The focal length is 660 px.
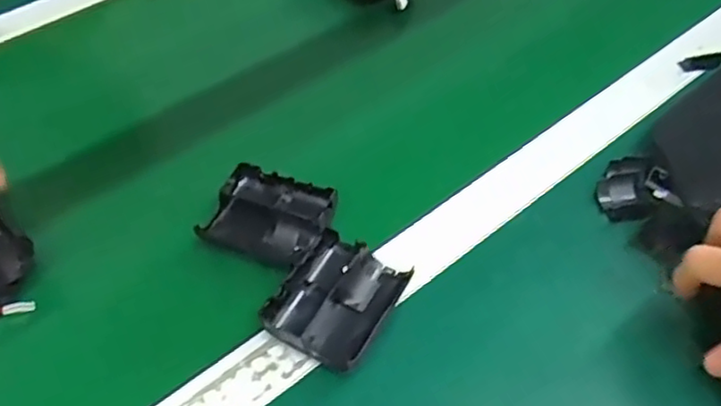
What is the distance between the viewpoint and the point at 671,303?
0.404 meters

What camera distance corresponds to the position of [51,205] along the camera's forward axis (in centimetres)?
57.5

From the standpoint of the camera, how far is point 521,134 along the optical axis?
81.2 centimetres

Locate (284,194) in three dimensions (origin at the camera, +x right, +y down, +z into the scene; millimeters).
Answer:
(-54, -6, 467)

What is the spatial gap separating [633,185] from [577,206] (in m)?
0.046

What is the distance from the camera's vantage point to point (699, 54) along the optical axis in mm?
564

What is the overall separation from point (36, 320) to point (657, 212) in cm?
45.3

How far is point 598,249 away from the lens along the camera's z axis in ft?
1.464

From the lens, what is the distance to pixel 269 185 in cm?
46.9

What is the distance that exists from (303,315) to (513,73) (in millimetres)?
489

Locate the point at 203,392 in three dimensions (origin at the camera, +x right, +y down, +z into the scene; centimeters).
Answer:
(-9.3, 11.2, 38.8)

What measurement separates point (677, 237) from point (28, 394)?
0.459 metres

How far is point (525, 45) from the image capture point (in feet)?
2.479

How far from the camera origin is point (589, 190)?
1.546 ft

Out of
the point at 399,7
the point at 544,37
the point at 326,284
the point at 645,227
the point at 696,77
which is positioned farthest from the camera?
the point at 544,37

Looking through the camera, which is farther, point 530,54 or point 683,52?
point 530,54

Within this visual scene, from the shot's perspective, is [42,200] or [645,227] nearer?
[645,227]

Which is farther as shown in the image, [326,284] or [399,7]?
[399,7]

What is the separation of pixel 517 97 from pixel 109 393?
21.75 inches

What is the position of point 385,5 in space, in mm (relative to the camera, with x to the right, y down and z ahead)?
(23, -187, 622)

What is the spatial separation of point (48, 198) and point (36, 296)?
11.3cm

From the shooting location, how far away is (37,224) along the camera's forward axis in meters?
0.556

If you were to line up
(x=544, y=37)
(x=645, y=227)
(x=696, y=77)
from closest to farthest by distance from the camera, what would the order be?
(x=645, y=227)
(x=696, y=77)
(x=544, y=37)
